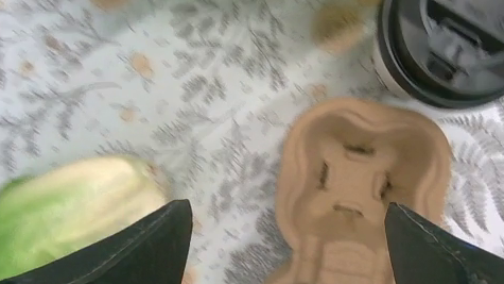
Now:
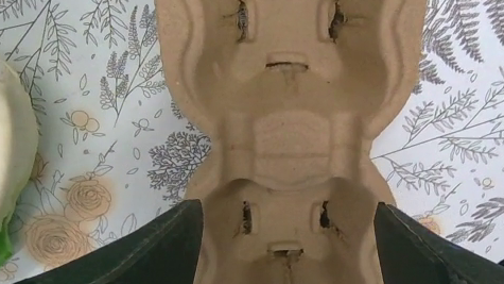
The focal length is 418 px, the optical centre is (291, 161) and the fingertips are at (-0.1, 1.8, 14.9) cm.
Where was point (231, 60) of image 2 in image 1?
[311, 200]
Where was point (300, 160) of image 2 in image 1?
[351, 277]
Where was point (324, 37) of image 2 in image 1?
[376, 197]
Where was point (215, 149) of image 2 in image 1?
[295, 258]
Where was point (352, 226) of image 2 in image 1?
out of view
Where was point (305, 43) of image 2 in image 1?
[362, 198]
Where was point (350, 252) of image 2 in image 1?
out of view
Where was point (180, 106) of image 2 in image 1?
[280, 225]
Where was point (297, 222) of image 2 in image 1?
out of view
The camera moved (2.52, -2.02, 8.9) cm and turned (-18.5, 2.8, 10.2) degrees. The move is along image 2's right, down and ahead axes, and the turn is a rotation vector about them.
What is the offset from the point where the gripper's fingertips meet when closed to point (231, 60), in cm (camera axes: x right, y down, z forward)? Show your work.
Match in image 1: (311, 200)
Lens distortion: small
Corrected for the turn = (311, 200) rotated by (18.5, -2.8, -10.2) degrees = (285, 61)
Disparity in x = 285 − 231 = 54 px
Pixels from centre = 285 − 291 = -6 px
Depth = (focal length × move right − pixels from centre × move ahead) / disparity = (418 × 2.52 − (-6) × 8.9) / 54 = (1053.36 − (-53.4)) / 54 = 1106.76 / 54 = 20.5 cm
Right of the camera = (x − centre x) × depth / focal length = (231 − 291) × 20.5 / 418 = -2.9 cm
Down from the camera = (y − centre y) × depth / focal length = (60 − 161) × 20.5 / 418 = -5.0 cm
From the fingertips = (right, down, depth) − fingertips = (-2.9, -5.0, 20.5) − (-0.1, 1.8, 14.9) = (-2.8, -6.8, 5.6) cm
Would closing now pinch that exact spot? no
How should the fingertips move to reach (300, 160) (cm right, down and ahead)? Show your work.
Match in image 1: (351, 277)
Lens distortion: small
Corrected for the turn = (351, 277) rotated by (18.5, -2.8, -10.2) degrees = (336, 129)
Disparity in x = 336 − 300 = 36 px
Pixels from centre = 336 − 291 = 45 px
Depth = (focal length × move right − pixels from centre × move ahead) / disparity = (418 × 2.52 − 45 × 8.9) / 36 = (1053.36 − 400.5) / 36 = 652.86 / 36 = 18.1 cm
Right of the camera = (x − centre x) × depth / focal length = (300 − 291) × 18.1 / 418 = 0.4 cm
Down from the camera = (y − centre y) × depth / focal length = (160 − 161) × 18.1 / 418 = 0.0 cm
From the fingertips = (right, down, depth) − fingertips = (0.4, 0.0, 18.1) − (-0.1, 1.8, 14.9) = (0.5, -1.8, 3.2) cm
Would closing now pinch that exact spot? no
